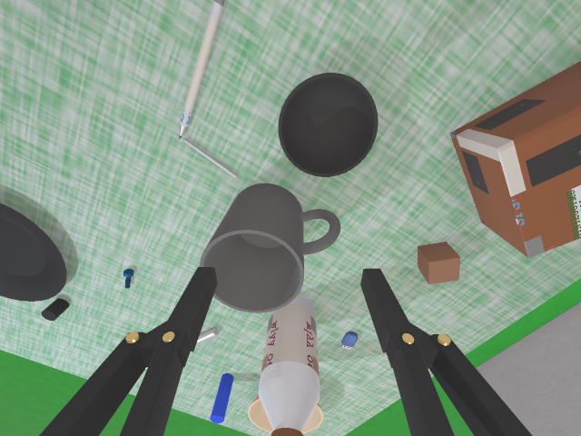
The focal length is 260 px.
Give me the range from the camera to the mug at [260, 259]. Tell me briefly. Seen from the camera, the mug at [260, 259] lies at a depth of 29.1cm.
I need to know if the surface at [129, 399] is closer than 140cm to the camera. Reply YES or NO. NO.
Give the 3D distance separating the bottle at [290, 368] and the pen at [201, 64]. Tell me briefly. distance from the bottle at [290, 368] to the pen at [201, 64] is roughly 29.9cm
